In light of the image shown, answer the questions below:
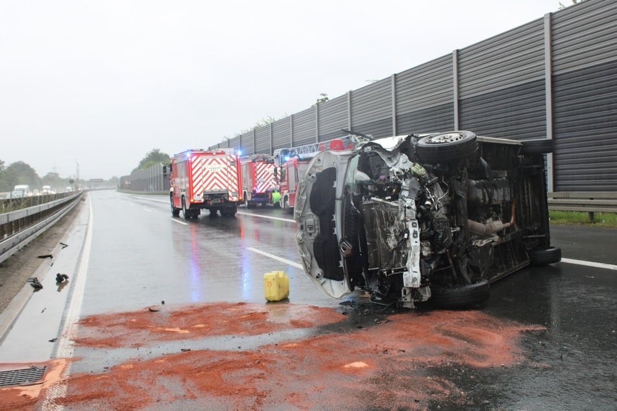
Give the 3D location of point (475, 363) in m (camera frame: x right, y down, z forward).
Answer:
(1.41, 1.34, 4.39)

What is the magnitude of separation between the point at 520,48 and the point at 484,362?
16839 millimetres

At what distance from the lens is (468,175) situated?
262 inches

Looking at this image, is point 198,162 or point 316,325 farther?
point 198,162

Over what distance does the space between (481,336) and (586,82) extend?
45.8 ft

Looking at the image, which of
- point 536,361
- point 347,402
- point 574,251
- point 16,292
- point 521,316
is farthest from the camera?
point 574,251

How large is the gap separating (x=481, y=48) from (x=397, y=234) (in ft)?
54.9

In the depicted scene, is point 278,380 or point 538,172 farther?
point 538,172

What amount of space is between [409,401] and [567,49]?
16.4 metres

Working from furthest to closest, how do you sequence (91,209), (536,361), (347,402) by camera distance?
(91,209) > (536,361) > (347,402)

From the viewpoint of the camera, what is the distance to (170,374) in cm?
439

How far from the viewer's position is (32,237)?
13.2 meters

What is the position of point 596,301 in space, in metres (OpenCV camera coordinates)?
(3.43, 1.15, 6.17)

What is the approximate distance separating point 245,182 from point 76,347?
28395 millimetres

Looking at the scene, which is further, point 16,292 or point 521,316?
point 16,292

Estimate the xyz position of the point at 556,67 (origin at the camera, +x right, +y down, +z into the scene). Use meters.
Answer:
(8.21, -4.59, 17.17)

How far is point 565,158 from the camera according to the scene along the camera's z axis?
16984mm

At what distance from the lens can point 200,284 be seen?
8461 millimetres

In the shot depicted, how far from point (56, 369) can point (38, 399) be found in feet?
2.44

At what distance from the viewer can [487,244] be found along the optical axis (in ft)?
22.3

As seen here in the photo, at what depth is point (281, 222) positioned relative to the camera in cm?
1953

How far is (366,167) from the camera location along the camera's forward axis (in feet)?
21.2

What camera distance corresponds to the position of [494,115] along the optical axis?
786 inches
